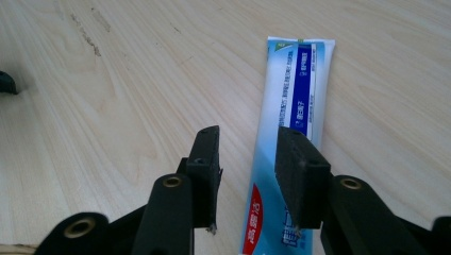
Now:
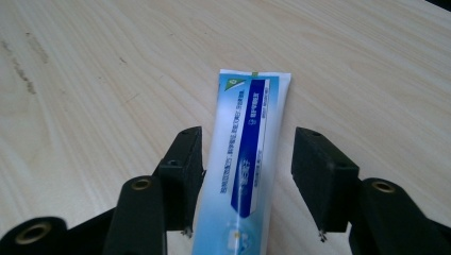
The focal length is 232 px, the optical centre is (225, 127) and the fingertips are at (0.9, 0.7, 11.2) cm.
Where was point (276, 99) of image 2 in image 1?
[323, 58]
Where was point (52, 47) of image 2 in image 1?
[114, 19]
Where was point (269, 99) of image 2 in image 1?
[317, 57]
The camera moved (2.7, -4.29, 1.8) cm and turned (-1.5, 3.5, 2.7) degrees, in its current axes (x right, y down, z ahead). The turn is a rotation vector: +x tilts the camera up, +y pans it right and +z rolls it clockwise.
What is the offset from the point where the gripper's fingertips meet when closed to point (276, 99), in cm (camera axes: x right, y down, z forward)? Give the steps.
Match in image 1: (323, 58)
Lens distortion: small
Without the rotation = (323, 58) rotated by (1.5, -3.5, -2.7) degrees = (304, 49)
Disparity in y = 49 - 99 = -50 px
Pixels from centre = 49 - 127 = -78 px
Depth = (focal length * move down - pixels from centre * move ahead) / disparity = (232 * (-4.29) - (-78) * 1.8) / (-50) = (-995.28 - (-140.4)) / (-50) = -854.88 / (-50) = 17.1 cm
Right of the camera = (x - centre x) * depth / focal length = (276 - 225) * 17.1 / 232 = 3.8 cm
Down from the camera = (y - centre y) * depth / focal length = (99 - 127) * 17.1 / 232 = -2.1 cm
Offset = (right, down, depth) - fingertips = (3.8, -2.1, 17.1) - (0.9, 0.7, 11.2) = (2.9, -2.8, 5.9) cm
Would the fingertips close on that exact spot? no
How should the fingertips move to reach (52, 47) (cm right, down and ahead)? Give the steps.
Match in image 1: (114, 19)
Lens distortion: small
Without the rotation = (114, 19) rotated by (1.5, -3.5, -2.7) degrees = (89, 14)
Disparity in x = 89 - 52 = 37 px
Pixels from centre = 89 - 225 = -136 px
Depth = (focal length * move right - pixels from centre * move ahead) / disparity = (232 * 2.7 - (-136) * 1.8) / 37 = (626.4 - (-244.8)) / 37 = 871.2 / 37 = 23.5 cm
Right of the camera: about -17.7 cm
Down from the camera: about -8.2 cm
Offset = (right, down, depth) - fingertips = (-17.7, -8.2, 23.5) - (0.9, 0.7, 11.2) = (-18.6, -8.9, 12.3) cm
Would the fingertips close on that exact spot? no
